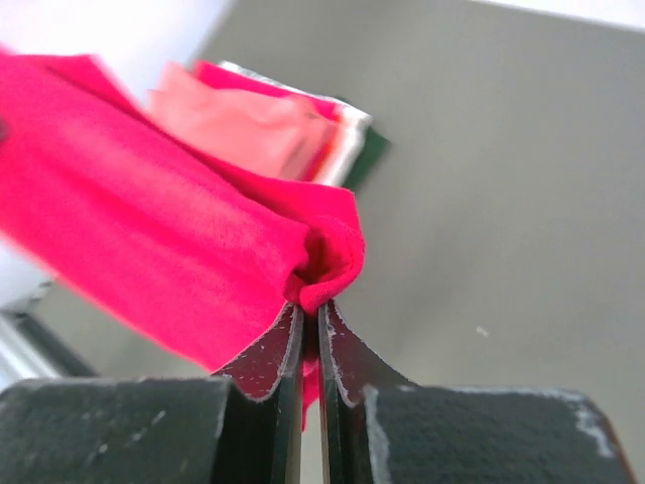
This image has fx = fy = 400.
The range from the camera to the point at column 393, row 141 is 51 cm.
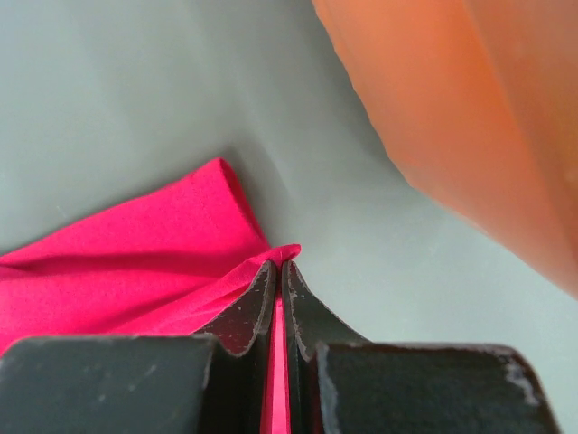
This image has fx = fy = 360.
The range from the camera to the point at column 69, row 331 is 19 cm.
